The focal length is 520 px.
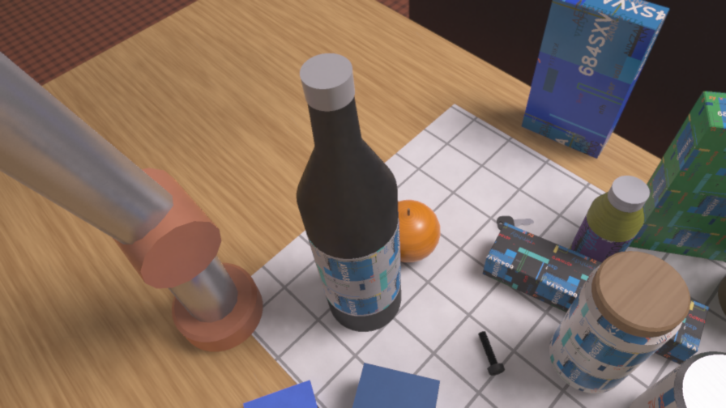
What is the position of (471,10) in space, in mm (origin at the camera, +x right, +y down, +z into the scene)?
(238, -427, 1148)

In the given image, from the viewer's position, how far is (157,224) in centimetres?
36.9

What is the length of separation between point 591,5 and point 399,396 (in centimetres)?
40.3

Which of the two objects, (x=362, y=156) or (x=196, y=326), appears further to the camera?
(x=196, y=326)

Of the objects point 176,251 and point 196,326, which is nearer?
point 176,251

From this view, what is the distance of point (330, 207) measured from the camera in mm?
358

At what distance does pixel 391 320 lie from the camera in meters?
0.524

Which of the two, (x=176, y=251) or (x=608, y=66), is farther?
(x=608, y=66)

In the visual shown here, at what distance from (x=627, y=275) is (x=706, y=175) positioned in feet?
0.474

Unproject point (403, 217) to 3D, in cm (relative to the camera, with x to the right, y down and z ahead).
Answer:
(4.0, 1.3, 52.2)

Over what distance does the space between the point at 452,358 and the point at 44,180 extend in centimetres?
37.1

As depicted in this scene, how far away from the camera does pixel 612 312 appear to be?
0.359m

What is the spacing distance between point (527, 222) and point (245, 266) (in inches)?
12.34

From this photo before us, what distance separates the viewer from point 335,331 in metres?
0.522

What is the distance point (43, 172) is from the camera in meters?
0.286

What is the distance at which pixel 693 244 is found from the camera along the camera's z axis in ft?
1.709

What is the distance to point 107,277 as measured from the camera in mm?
580
